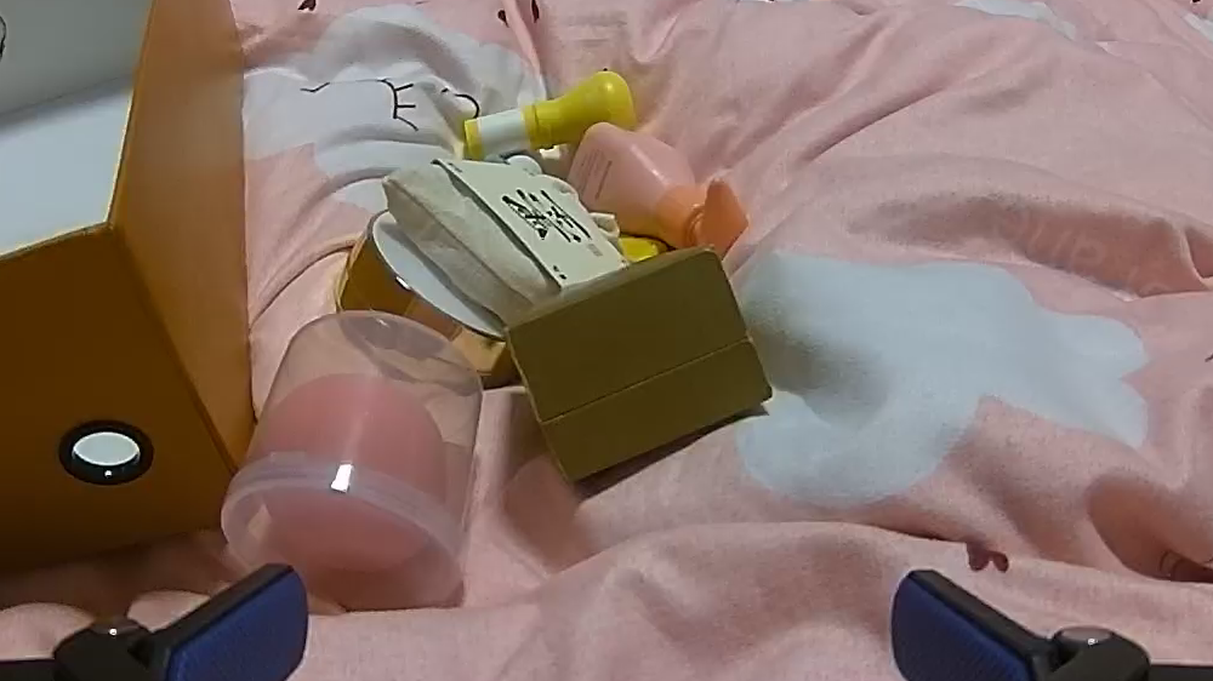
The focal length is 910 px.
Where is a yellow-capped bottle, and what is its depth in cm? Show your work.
Location: (552, 120)
Opposite edges: (460, 146), (631, 94)
Span in pixels = sqrt((631 - 460)^2 + (146 - 94)^2) = 179 px
Real span: about 8.3 cm
Depth = focal length * real span / span in pixels = 910 * 8.3 / 179 = 42.2 cm
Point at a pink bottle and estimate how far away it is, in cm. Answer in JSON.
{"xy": [643, 175], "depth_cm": 37.3}
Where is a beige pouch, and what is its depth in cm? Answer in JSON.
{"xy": [497, 235], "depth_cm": 28.2}
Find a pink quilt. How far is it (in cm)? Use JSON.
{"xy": [983, 126], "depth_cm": 34.2}
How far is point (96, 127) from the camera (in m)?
0.39
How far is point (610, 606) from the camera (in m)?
0.19
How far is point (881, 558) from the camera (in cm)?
17.6
